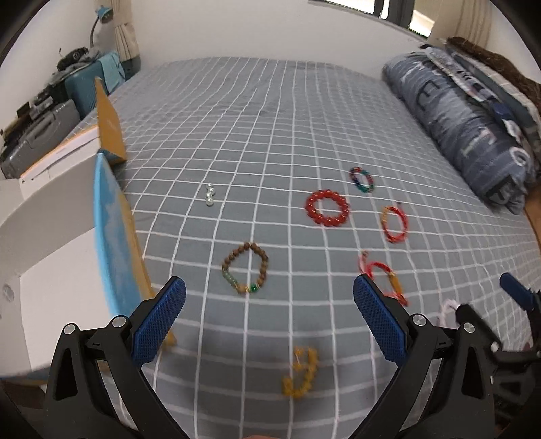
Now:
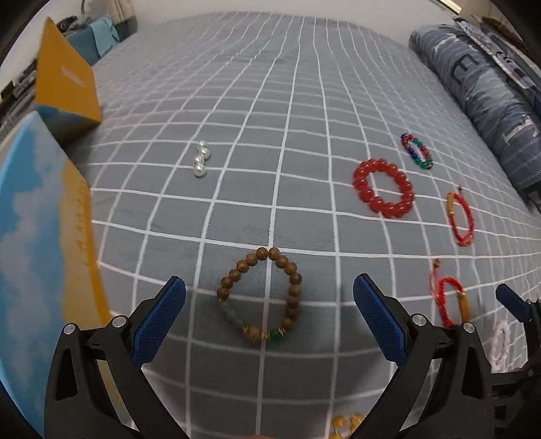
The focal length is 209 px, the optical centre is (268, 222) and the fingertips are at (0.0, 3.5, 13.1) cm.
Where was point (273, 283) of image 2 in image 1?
[253, 261]
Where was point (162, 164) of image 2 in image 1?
[184, 197]
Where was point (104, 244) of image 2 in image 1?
[147, 244]
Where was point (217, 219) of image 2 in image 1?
[221, 229]
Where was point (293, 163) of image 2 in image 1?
[266, 196]
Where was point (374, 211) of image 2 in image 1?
[317, 222]
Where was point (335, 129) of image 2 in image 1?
[298, 171]
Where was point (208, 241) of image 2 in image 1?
[216, 240]
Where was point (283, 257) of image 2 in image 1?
[258, 248]
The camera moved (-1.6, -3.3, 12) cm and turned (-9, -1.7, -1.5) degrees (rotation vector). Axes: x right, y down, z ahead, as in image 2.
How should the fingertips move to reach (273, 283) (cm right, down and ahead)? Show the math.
Same point in image 1: (253, 261)
Lens distortion: small
With the camera's turn undone = (253, 261) rotated by (9, 1.7, 1.5) degrees = (259, 227)
Shift in y = 227 − 283 = -56 px
Pixels from centre = 227 − 222 = 5 px
Depth = (focal length × move down − pixels from centre × move ahead) ÷ shift = (209 × (-3.3) − 5 × 12) ÷ (-56) = (-689.7 − 60) ÷ (-56) = -749.7 ÷ (-56) = 13.4 cm
Right of the camera ≈ 0.3 cm
Down from the camera ≈ 4.1 cm
Offset = (right, down, depth) − fingertips = (0.3, 4.1, 13.4) − (0.0, 3.5, 13.1) = (0.3, 0.6, 0.3) cm
Between the fingers? yes
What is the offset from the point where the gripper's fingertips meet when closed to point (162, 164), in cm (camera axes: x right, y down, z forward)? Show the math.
Same point in image 1: (184, 197)
Lens distortion: too large to triangulate
Estimated depth ≈ 18.4 cm
Right of the camera ≈ -10.7 cm
Down from the camera ≈ -5.8 cm
Offset = (right, down, depth) − fingertips = (-10.7, -5.8, 18.4) − (0.0, 3.5, 13.1) = (-10.7, -9.3, 5.3) cm
Between the fingers? no
